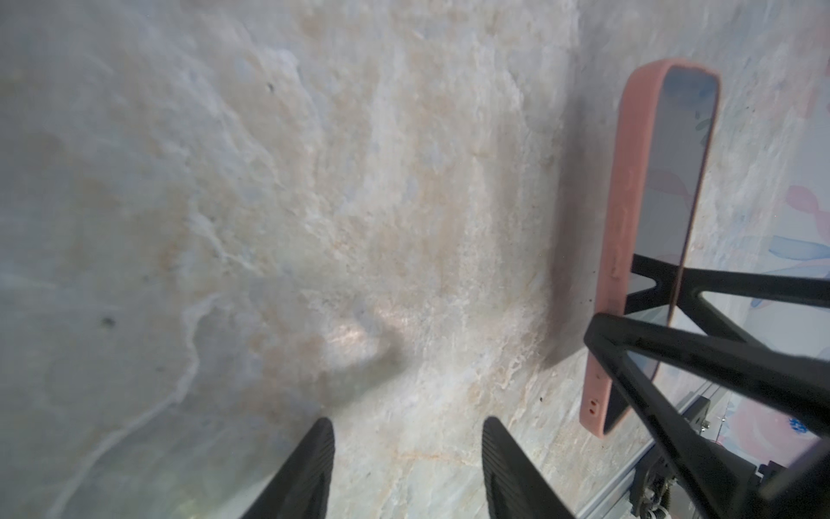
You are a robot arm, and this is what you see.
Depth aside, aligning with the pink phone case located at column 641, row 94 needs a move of 7.9 centimeters to the right and 9.2 centimeters up.
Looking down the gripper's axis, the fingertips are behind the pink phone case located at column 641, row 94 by 4.8 centimeters.
